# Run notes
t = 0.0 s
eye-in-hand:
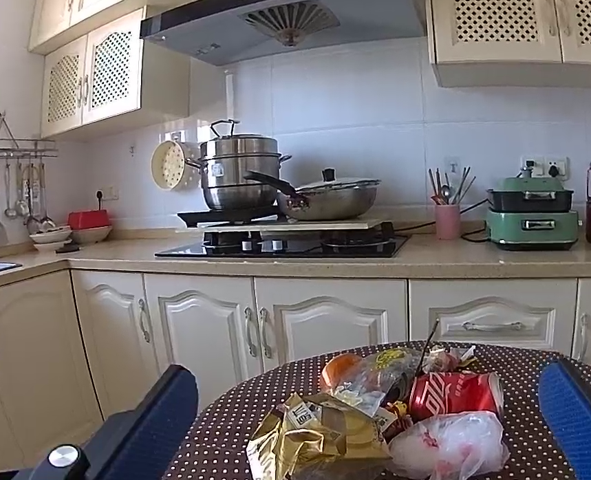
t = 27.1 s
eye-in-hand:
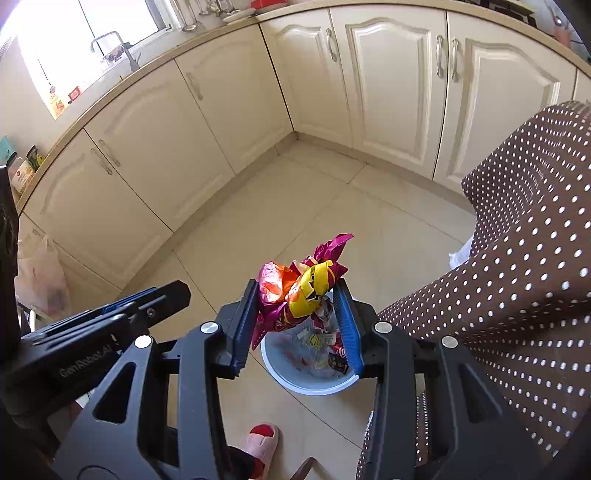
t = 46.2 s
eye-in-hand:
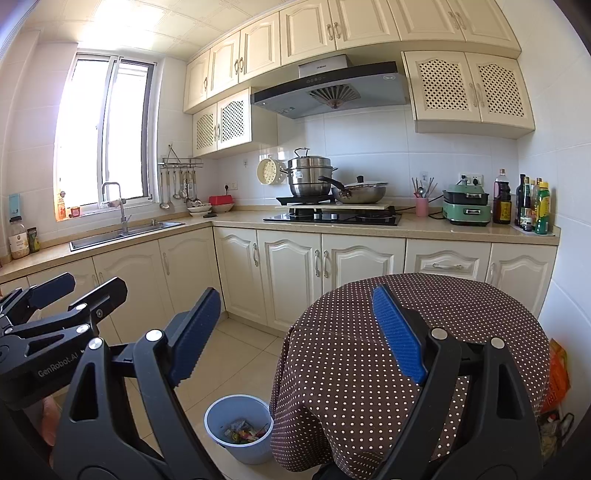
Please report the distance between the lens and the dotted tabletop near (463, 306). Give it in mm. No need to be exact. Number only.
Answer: 400
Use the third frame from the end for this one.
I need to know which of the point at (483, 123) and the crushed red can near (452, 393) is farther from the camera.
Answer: point at (483, 123)
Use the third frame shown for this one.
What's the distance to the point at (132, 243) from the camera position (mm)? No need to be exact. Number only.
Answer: 994
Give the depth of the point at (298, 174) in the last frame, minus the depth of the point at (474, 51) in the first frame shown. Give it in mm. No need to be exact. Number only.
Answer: 309
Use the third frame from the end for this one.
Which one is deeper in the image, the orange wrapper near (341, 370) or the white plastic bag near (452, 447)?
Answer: orange wrapper
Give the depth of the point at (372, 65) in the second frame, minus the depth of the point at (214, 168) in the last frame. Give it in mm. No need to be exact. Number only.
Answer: -1531
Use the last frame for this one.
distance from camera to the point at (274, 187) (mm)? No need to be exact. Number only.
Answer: 1876
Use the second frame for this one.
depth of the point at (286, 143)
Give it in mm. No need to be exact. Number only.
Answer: 1268
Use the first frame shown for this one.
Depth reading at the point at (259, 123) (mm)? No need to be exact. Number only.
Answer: 1671
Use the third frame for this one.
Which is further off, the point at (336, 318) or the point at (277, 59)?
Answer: point at (277, 59)
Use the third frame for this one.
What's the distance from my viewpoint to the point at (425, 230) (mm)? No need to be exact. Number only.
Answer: 850
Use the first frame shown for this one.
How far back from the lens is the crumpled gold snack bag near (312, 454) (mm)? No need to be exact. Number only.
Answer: 297
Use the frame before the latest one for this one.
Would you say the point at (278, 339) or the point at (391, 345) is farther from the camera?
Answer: point at (278, 339)
